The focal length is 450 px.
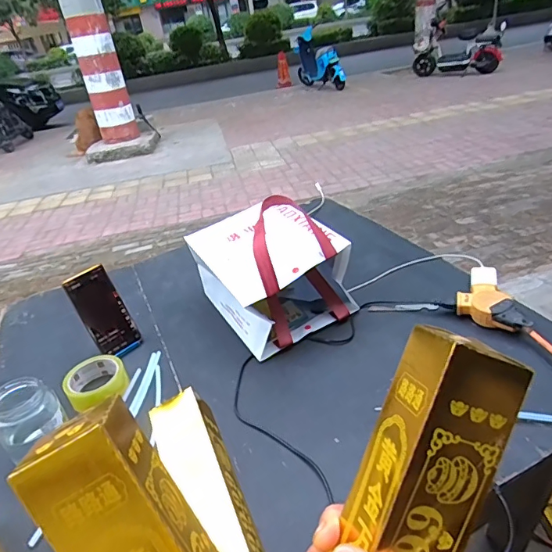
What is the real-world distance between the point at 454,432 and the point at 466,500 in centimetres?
3.5

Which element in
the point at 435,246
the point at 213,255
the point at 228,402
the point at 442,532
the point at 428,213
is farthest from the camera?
the point at 428,213

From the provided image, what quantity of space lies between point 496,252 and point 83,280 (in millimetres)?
1676

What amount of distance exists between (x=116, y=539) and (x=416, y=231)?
2.286 m

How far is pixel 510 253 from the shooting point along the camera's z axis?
1.844 meters

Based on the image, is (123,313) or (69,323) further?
(69,323)

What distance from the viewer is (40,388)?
60.5 centimetres

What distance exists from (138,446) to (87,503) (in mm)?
32

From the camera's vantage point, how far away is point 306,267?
707 mm

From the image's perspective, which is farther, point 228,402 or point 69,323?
point 69,323

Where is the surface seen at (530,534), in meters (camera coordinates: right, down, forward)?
(0.493, 0.500, 0.875)

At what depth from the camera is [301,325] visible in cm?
77.9

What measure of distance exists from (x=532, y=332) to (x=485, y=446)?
50.6 cm

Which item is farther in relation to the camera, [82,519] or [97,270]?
[97,270]

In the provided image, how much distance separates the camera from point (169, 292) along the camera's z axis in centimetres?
95.4

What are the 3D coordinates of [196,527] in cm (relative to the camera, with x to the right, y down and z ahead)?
(-4.1, 12.9, 23.2)

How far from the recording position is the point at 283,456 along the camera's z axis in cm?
57.5

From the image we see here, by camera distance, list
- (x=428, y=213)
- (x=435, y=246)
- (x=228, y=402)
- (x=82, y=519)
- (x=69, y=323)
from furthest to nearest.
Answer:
1. (x=428, y=213)
2. (x=435, y=246)
3. (x=69, y=323)
4. (x=228, y=402)
5. (x=82, y=519)

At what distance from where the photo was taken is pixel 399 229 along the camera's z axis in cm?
246.9

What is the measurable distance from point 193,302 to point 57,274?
2.001m

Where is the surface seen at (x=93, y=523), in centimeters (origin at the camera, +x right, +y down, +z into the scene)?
(-7.8, 10.5, 19.2)

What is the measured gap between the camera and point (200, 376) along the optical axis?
0.728 meters

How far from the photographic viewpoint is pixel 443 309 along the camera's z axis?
73.1 centimetres
